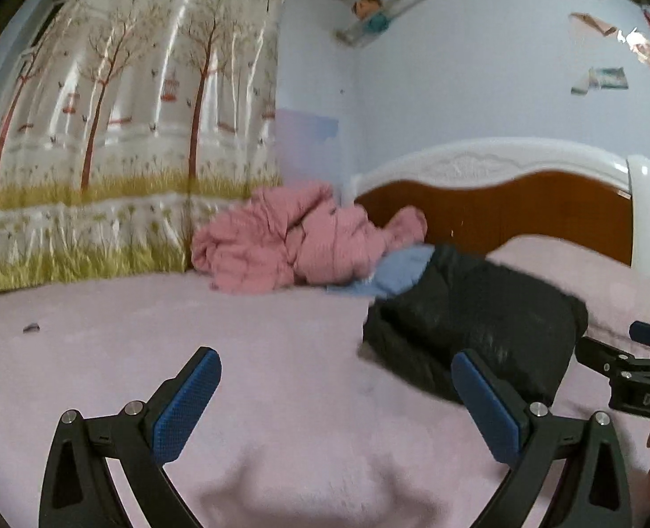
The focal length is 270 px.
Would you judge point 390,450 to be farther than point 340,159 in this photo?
No

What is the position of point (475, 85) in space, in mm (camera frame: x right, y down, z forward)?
(624, -756, 834)

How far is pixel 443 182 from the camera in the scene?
3.252 ft

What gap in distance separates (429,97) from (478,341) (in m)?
1.215

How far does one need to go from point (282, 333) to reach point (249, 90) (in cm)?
119.4

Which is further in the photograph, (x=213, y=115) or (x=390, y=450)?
(x=213, y=115)

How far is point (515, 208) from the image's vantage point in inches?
29.22

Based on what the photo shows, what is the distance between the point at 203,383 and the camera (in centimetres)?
9.1

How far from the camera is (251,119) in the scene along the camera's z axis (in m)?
1.152

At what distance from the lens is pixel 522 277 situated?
340 millimetres

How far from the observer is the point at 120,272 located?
0.910 meters

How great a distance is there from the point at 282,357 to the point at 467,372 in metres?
0.364

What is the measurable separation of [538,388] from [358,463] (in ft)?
0.626

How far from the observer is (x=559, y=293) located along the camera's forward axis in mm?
302

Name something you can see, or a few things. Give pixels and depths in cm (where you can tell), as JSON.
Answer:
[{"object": "pale blue cloth", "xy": [399, 271], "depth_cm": 74.8}, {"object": "tree-print curtain", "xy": [114, 129]}, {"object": "folded black garment", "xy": [474, 325], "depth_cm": 27.3}, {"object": "small dark scrap", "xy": [31, 327]}, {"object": "pink bed sheet", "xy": [203, 329], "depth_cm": 50.8}, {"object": "crumpled pink quilt", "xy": [291, 240], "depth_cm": 90.6}]

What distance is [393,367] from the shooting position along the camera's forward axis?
0.351m

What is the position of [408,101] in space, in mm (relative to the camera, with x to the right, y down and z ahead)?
(411, -816, 1145)

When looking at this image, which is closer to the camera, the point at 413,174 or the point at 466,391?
the point at 466,391
